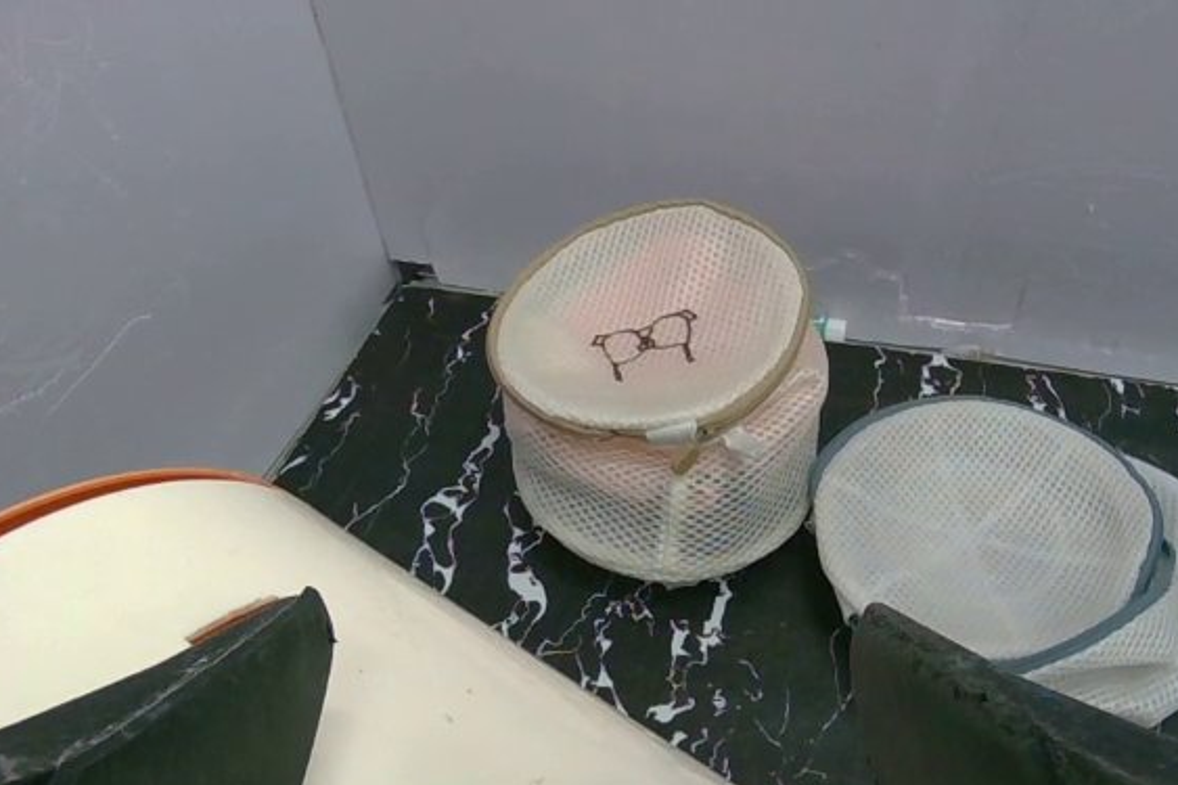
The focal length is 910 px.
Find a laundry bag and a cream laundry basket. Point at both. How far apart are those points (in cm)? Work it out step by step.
Laundry bag: pixel (1028, 539), depth ≈ 43.8 cm
Cream laundry basket: pixel (660, 365), depth ≈ 45.3 cm
Offset across the image ≈ 19.8 cm
Depth offset = 45.3 − 43.8 = 1.5 cm
Straight-line distance = √(offset across the image² + depth offset²) = √(19.8² + 1.5²) = 19.9 cm
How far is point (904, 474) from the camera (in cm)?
46.9
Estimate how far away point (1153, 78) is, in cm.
45.3
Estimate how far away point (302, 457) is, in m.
0.554
